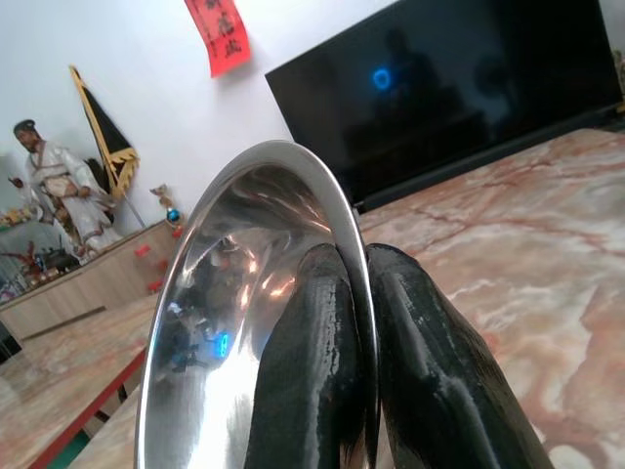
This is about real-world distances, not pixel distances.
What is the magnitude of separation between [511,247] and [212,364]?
446 mm

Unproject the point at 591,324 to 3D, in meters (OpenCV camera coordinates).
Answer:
(0.238, 0.083, 0.328)

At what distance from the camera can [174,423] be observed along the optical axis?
191mm

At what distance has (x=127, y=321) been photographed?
1.110m

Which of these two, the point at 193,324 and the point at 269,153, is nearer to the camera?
the point at 269,153

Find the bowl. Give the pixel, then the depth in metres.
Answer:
(224, 322), 0.205 metres

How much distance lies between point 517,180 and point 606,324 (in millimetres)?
480

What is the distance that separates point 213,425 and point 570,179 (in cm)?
67.0

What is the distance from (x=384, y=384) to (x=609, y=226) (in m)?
0.512

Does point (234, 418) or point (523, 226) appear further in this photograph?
point (523, 226)

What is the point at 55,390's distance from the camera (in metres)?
0.837

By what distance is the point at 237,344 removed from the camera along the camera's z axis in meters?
0.202

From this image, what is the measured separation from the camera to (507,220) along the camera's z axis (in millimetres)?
599

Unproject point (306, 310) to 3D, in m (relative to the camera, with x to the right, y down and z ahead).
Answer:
(-0.001, 0.015, 0.069)

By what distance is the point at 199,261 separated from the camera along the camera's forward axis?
0.206 metres

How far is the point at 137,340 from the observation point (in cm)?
90.8

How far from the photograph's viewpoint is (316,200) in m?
0.105

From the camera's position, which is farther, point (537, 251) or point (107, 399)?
point (107, 399)
